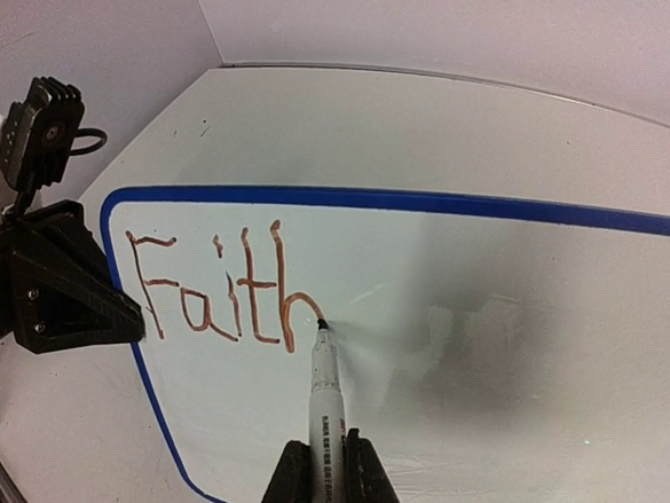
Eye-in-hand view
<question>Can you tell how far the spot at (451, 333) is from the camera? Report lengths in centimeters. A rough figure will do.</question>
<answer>The depth is 13 cm.</answer>
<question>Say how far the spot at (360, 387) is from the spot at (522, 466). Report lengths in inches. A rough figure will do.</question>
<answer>Approximately 3 in.</answer>
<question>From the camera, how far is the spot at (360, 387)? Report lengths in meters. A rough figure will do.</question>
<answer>Looks like 0.15 m.</answer>
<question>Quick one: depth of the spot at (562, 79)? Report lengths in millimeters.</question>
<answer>I'd say 459 mm.</answer>
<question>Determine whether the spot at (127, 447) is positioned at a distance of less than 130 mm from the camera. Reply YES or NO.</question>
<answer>NO</answer>
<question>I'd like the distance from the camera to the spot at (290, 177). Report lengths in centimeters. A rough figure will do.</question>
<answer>It's roughly 44 cm from the lens.</answer>
